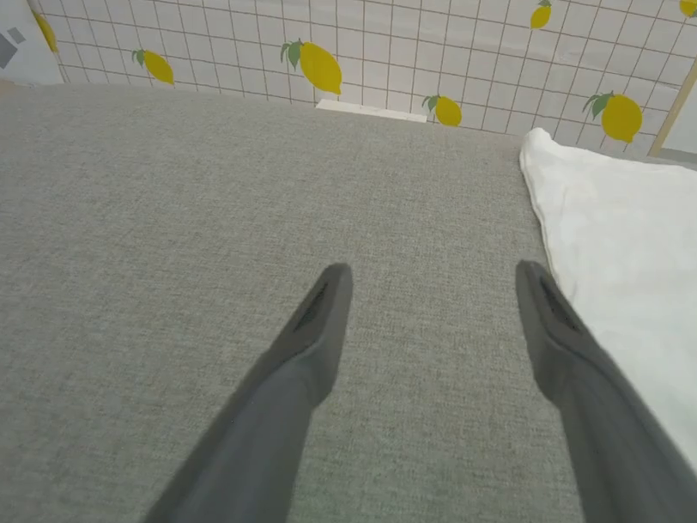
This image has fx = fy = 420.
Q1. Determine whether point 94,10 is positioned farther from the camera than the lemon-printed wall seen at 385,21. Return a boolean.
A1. true

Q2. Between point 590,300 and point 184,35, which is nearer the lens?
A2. point 590,300

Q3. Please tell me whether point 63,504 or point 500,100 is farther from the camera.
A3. point 500,100

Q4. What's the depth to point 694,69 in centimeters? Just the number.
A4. 64.8

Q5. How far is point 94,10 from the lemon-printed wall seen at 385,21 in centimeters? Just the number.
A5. 57.6

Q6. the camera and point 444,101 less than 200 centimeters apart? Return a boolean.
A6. true

